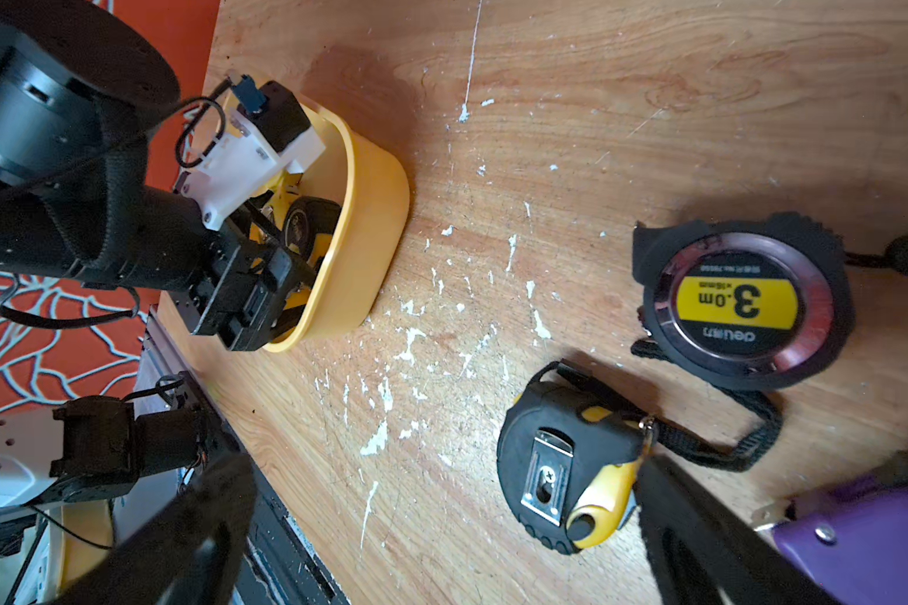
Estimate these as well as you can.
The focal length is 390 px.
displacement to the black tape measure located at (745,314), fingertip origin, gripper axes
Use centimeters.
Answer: 10.0 cm right / 1.1 cm up / 5.0 cm forward.
